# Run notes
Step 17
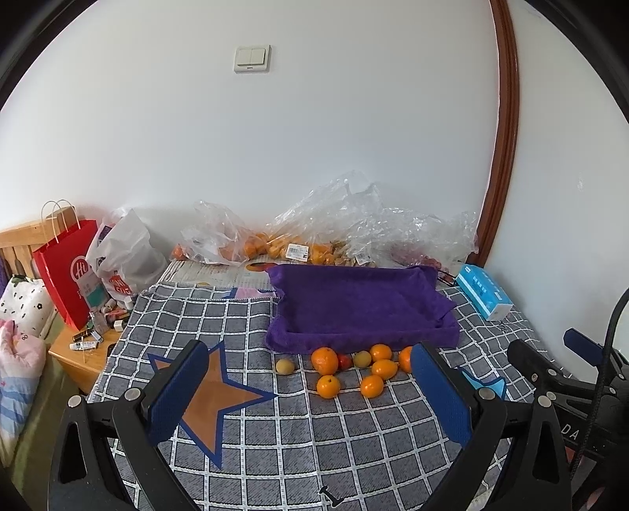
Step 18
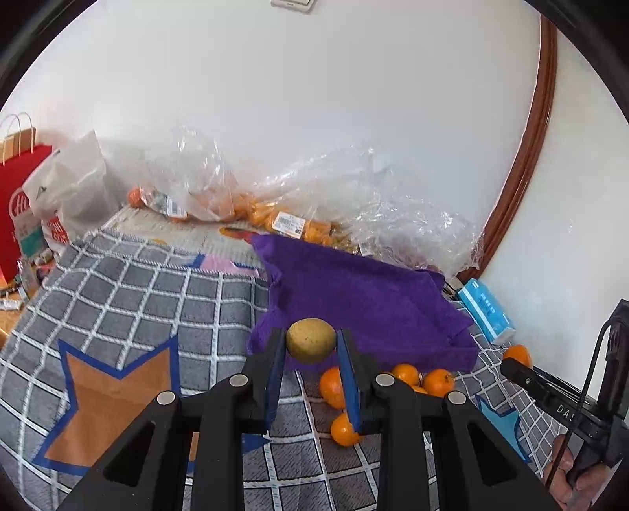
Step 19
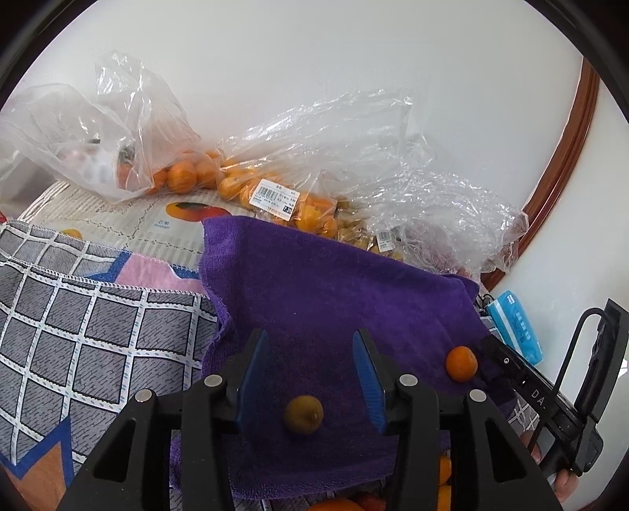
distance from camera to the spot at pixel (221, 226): 19.2 cm
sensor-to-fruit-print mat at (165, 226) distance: 20.4 cm
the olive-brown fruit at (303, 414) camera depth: 12.3 cm
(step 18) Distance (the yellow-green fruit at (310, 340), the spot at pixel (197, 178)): 26.6 cm
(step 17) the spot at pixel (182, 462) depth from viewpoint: 18.0 cm
